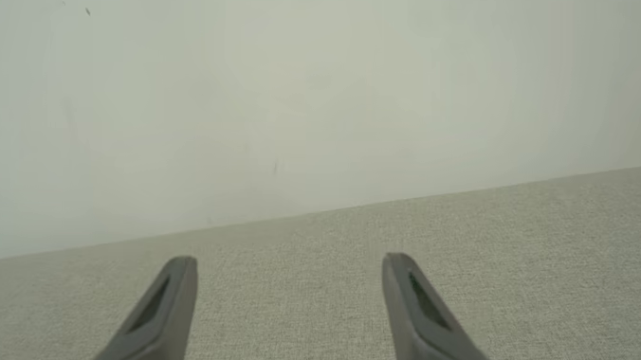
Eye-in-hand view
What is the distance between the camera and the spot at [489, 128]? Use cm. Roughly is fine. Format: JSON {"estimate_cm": 63}
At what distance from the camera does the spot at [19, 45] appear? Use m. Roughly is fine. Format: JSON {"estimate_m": 0.65}
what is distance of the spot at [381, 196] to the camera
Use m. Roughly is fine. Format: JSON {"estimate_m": 0.67}
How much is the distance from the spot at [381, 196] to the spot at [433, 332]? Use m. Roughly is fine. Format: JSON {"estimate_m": 0.59}
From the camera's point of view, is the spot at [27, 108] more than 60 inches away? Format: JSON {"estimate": false}
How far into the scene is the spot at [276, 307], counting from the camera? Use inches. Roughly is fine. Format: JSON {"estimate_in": 13}
